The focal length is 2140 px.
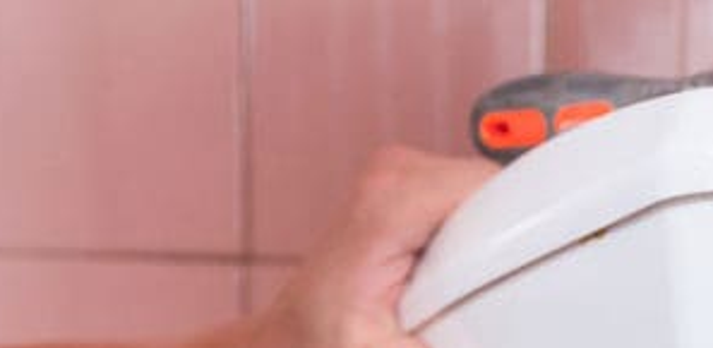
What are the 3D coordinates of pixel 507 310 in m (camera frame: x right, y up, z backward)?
(0.05, -0.04, -0.68)

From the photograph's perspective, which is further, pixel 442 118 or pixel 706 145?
pixel 442 118

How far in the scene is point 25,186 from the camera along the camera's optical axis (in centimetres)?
124

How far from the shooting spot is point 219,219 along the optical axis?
1.26m

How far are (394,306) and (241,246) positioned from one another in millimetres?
423

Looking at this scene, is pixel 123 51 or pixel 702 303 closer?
pixel 702 303

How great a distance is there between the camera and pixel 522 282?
2.16 ft

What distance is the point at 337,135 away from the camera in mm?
1274

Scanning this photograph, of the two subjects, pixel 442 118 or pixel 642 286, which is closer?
pixel 642 286

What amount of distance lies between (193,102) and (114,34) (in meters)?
0.06

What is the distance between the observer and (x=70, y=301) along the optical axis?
4.06 ft

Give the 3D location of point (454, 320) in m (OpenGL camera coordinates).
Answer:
(0.03, -0.05, -0.75)

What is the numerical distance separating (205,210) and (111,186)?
0.06m

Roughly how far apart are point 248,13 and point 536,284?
0.66m

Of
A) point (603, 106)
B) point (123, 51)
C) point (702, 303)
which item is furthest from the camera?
point (123, 51)

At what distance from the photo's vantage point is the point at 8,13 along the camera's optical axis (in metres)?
1.25

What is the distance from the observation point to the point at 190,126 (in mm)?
1261

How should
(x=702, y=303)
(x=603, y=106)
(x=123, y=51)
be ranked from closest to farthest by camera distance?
(x=702, y=303)
(x=603, y=106)
(x=123, y=51)

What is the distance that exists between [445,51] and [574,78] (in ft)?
1.61

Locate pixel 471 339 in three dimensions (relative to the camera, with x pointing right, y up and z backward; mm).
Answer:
(39, -56, -722)

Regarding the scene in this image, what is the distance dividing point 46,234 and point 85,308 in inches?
1.9

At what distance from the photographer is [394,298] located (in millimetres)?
846

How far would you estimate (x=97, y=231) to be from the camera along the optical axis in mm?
1245
